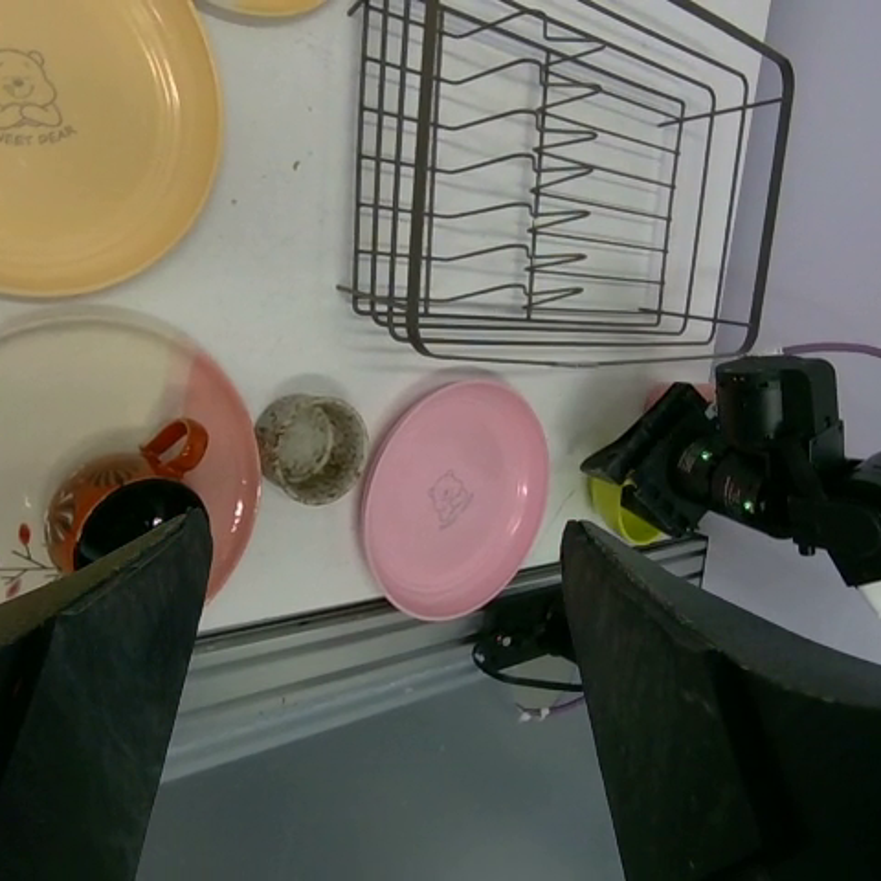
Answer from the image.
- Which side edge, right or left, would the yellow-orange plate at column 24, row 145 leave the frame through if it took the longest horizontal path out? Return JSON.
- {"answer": "right"}
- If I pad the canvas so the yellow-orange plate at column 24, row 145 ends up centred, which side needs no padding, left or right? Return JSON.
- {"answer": "right"}
